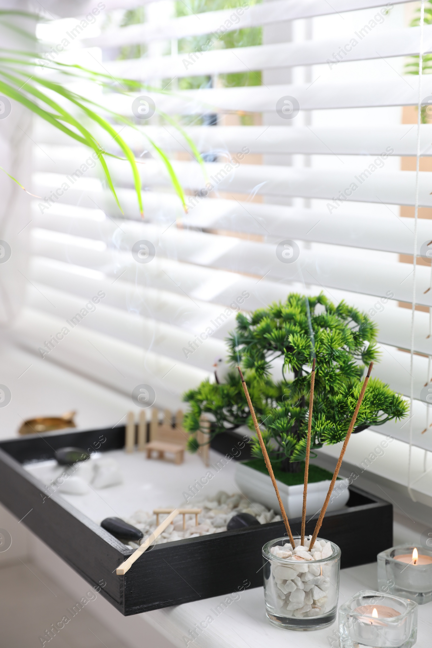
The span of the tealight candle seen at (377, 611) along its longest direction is 3.7 centimetres.
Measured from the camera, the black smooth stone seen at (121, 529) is 94.4 centimetres away.
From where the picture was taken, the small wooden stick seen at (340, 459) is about 83.7 centimetres away.
